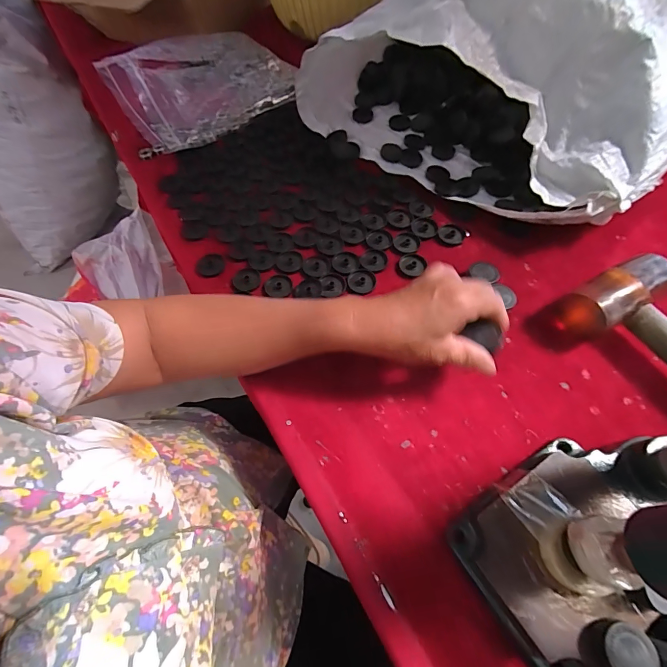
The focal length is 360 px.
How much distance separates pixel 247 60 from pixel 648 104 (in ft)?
1.85

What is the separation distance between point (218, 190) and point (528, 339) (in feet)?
1.44

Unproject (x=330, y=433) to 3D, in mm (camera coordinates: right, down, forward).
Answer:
(-3, 96, 349)

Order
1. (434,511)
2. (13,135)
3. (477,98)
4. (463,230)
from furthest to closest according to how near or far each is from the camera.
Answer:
(13,135) → (477,98) → (463,230) → (434,511)

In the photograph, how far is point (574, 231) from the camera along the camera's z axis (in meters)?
0.45

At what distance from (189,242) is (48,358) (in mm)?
268

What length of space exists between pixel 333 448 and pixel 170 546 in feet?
0.50

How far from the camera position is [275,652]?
381 millimetres

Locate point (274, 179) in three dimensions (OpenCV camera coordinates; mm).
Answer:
(-85, -220, 519)

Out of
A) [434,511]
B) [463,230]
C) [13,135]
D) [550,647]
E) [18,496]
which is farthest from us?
[13,135]

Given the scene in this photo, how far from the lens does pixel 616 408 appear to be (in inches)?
14.11

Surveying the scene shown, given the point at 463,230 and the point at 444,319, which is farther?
the point at 463,230

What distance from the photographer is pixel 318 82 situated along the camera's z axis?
0.53 metres

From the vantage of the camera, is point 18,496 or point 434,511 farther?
point 434,511

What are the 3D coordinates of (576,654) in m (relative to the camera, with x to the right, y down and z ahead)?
(0.162, 0.214, 0.248)

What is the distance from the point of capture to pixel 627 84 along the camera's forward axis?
1.283 feet

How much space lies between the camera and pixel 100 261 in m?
0.76

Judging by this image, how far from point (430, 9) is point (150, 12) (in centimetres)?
54.8

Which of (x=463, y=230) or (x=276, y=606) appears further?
(x=463, y=230)

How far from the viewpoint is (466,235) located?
1.512ft

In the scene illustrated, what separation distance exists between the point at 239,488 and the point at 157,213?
1.247 ft

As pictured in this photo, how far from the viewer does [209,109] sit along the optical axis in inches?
22.37

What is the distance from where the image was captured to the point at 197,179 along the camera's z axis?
51.8 cm
